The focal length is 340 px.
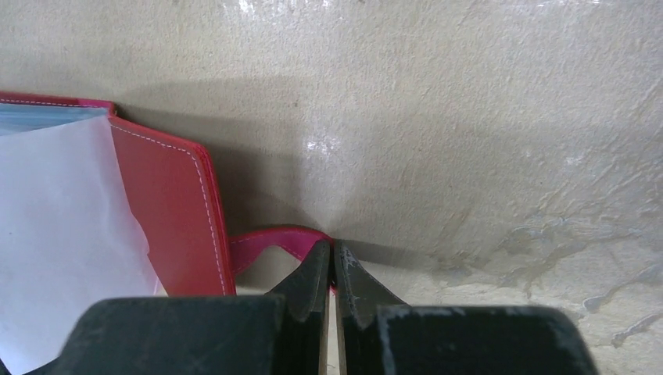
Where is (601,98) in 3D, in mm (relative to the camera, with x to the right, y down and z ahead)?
(80, -28, 102)

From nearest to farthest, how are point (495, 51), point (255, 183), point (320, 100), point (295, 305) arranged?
1. point (295, 305)
2. point (495, 51)
3. point (320, 100)
4. point (255, 183)

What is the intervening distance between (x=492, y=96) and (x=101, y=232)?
0.165m

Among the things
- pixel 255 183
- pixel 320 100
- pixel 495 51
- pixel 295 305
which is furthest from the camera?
pixel 255 183

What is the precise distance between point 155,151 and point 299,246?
69mm

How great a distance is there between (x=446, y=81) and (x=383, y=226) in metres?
0.061

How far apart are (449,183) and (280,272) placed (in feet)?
0.300

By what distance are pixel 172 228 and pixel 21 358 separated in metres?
0.077

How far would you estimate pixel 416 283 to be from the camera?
0.150 m

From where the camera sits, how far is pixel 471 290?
144mm

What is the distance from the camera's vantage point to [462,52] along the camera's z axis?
0.347ft

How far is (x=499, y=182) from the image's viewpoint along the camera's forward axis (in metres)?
0.121

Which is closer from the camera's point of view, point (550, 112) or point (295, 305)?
point (295, 305)

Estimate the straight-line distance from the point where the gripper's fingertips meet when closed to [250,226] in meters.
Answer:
0.042

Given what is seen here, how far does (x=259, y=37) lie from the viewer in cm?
12.0

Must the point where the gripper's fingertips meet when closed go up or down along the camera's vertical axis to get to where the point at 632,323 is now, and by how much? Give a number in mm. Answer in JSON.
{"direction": "down", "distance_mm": 26}

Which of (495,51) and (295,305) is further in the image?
(495,51)

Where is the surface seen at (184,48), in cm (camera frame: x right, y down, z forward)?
(-5.9, -5.5, 12.9)

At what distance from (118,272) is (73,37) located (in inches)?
4.05

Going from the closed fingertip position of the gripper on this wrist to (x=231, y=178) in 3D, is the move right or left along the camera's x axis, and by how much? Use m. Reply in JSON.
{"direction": "left", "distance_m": 0.045}

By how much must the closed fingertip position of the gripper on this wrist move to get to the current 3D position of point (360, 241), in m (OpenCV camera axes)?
(0.011, -0.005, -0.001)

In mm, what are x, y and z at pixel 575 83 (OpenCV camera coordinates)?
(72, -33, 102)

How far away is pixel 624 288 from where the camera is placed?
0.127 m

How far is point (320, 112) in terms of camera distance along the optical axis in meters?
0.126

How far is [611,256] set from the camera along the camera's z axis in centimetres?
12.2

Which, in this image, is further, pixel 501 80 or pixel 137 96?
pixel 137 96

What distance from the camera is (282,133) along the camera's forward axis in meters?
0.134
